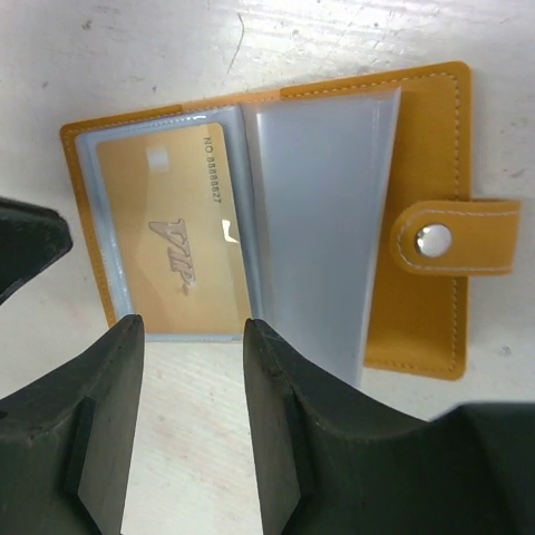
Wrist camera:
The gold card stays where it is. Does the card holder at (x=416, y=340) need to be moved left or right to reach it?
Left.
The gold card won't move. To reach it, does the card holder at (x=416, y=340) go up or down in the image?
Up.
